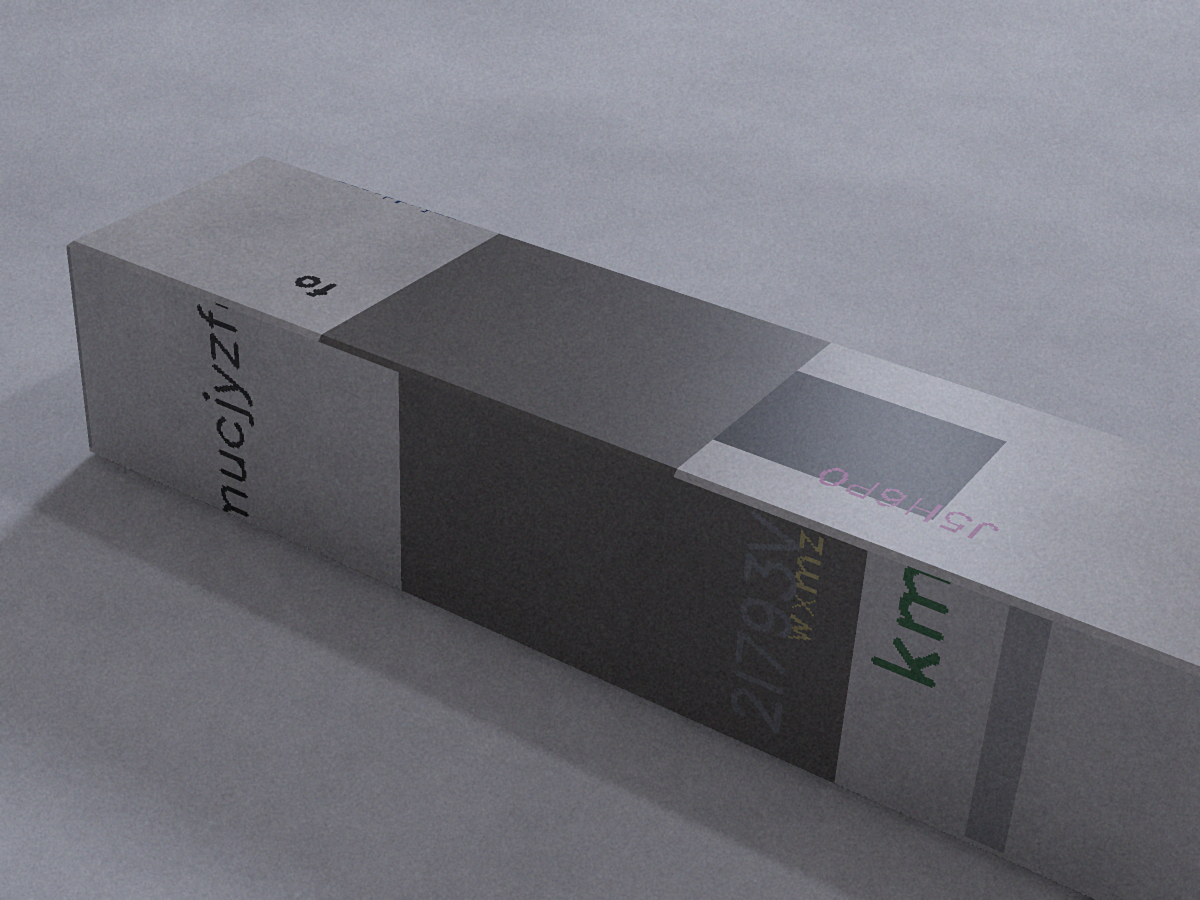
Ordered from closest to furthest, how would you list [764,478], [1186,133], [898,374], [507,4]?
[764,478] < [898,374] < [1186,133] < [507,4]

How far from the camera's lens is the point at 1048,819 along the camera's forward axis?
0.225 meters

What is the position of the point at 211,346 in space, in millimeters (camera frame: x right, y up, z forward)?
(-57, 15, 274)

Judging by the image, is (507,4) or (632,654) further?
(507,4)

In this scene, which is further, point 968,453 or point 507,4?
point 507,4

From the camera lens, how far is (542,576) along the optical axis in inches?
10.08

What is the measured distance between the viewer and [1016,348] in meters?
0.348

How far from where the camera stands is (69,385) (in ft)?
1.054

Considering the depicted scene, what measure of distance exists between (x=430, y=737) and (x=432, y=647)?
19 millimetres

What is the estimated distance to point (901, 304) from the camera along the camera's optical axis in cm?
36.1

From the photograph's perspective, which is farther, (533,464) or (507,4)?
(507,4)

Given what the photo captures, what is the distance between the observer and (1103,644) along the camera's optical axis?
210 millimetres

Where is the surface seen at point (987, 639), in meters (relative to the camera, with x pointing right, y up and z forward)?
(0.045, -0.022, 0.219)

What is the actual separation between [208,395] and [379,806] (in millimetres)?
75

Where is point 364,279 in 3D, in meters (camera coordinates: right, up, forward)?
(-0.035, 0.025, 0.276)

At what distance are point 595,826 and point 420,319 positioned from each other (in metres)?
0.077

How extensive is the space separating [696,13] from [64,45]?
16.3 centimetres

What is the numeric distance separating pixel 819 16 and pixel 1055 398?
0.672 feet

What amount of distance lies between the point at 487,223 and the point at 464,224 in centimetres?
9.1

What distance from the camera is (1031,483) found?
0.236 m

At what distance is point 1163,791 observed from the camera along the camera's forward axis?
214 mm

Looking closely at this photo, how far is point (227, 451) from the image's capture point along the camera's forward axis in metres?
0.283

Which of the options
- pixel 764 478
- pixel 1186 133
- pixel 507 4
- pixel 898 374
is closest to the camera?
pixel 764 478
